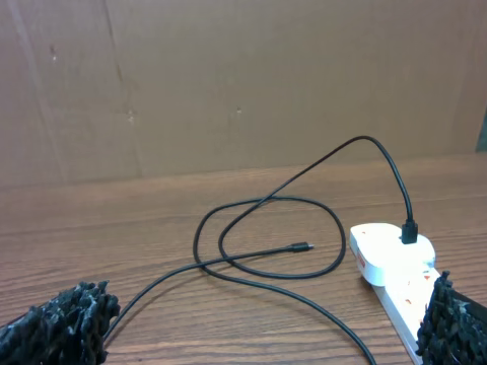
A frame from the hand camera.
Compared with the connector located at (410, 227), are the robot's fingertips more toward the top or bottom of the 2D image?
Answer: bottom
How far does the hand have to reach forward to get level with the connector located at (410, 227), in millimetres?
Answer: 191
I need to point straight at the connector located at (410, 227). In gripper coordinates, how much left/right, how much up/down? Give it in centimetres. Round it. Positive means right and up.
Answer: [13, -10]
